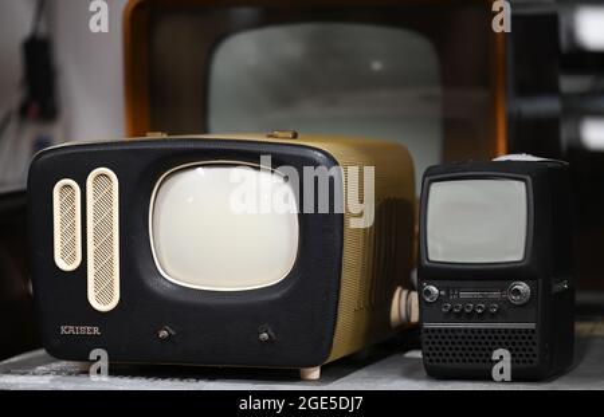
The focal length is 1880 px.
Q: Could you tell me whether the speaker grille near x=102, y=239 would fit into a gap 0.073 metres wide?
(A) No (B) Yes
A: (B) Yes
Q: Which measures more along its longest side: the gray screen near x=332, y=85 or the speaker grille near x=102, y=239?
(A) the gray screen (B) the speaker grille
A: (A) the gray screen
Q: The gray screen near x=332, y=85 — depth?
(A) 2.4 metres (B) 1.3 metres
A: (A) 2.4 metres
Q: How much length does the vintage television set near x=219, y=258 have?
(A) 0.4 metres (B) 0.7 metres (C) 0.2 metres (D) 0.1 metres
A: (A) 0.4 metres
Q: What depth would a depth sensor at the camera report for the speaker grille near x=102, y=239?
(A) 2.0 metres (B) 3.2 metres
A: (A) 2.0 metres
